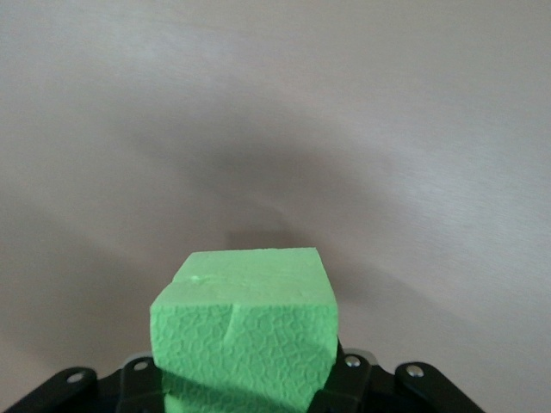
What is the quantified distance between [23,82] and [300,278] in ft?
0.887

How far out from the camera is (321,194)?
8.36 inches

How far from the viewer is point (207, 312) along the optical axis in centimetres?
10.2

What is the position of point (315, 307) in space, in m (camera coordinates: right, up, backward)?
(0.012, -0.030, -0.102)

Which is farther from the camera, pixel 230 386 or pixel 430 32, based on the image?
pixel 430 32

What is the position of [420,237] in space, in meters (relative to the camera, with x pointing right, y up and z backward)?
(0.087, -0.018, -0.202)

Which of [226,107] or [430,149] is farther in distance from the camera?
[226,107]

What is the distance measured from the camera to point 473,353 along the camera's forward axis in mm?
202

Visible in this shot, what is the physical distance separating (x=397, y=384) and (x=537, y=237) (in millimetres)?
143

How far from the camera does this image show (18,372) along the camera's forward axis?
286mm

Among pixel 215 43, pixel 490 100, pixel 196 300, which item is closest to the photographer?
pixel 196 300

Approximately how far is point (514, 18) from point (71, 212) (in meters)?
0.316

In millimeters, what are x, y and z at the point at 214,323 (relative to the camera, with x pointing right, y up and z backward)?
(-19, -36, -102)

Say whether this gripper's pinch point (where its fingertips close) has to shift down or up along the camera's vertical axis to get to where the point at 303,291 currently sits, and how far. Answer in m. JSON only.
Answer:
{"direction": "up", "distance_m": 0.032}

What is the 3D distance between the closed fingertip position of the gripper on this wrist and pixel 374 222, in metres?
0.097

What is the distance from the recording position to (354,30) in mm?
198

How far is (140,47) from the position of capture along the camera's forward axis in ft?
0.752

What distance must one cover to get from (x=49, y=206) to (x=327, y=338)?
0.833 ft

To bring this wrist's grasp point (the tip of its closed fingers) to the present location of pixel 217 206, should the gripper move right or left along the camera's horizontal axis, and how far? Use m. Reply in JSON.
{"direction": "left", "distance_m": 0.031}

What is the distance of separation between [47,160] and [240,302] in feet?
0.774

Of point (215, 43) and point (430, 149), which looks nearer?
point (430, 149)

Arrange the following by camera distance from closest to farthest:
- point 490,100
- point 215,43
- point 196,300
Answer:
point 196,300 → point 490,100 → point 215,43

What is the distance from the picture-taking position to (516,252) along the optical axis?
0.191 metres

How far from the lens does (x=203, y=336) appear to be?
0.338ft

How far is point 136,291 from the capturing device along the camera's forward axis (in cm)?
25.0

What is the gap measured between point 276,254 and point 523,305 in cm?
15.5

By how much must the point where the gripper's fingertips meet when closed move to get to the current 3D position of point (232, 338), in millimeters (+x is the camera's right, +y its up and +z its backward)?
(-3, 19, 61)
